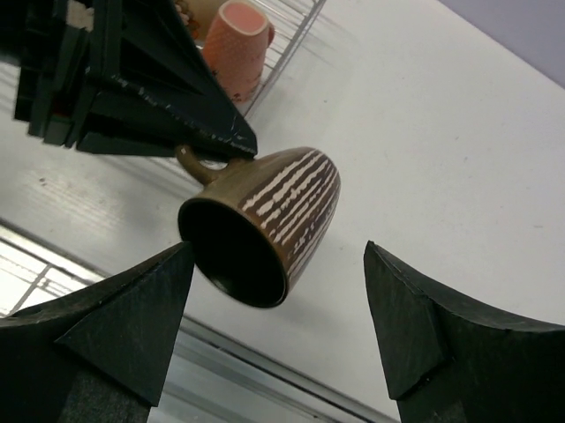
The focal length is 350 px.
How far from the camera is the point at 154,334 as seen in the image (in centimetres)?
11.0

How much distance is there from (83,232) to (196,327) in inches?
5.34

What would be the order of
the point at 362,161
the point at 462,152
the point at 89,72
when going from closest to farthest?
the point at 89,72 → the point at 362,161 → the point at 462,152

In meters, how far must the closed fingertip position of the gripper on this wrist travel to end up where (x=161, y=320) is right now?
0.054

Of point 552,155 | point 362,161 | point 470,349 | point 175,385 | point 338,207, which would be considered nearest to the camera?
point 470,349

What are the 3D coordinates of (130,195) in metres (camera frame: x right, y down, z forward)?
(-0.157, -0.015, 0.341)

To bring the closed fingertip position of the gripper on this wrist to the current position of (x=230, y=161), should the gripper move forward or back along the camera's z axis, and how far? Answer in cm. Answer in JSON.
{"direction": "forward", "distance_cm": 3.3}

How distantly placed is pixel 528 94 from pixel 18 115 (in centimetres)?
77.1

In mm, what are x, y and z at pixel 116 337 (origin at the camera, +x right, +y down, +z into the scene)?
(-43, 32, 86)

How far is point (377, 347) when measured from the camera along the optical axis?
0.367 metres

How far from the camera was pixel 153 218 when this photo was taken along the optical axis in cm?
34.0

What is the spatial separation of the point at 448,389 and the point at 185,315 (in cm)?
28.7

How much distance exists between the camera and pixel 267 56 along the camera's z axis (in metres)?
0.462

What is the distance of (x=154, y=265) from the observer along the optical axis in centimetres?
11.4

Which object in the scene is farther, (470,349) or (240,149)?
(240,149)

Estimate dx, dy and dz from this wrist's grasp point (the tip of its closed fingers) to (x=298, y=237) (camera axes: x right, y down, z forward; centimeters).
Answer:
(1.0, -0.6, 0.7)

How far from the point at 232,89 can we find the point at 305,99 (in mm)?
127

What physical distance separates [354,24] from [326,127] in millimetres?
219

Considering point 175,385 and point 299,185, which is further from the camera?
point 175,385

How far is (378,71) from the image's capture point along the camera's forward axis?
0.527 meters

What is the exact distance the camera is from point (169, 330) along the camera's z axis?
0.124 meters

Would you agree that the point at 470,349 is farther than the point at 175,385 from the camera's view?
No

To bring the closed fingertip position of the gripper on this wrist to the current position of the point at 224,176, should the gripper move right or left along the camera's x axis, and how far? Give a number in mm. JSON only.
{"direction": "left", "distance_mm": 26}

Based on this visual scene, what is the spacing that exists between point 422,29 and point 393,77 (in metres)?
0.155

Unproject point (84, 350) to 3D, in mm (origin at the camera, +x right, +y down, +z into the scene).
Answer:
(-44, 30, 73)

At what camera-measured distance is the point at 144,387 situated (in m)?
0.102

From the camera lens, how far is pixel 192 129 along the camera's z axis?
0.509 feet
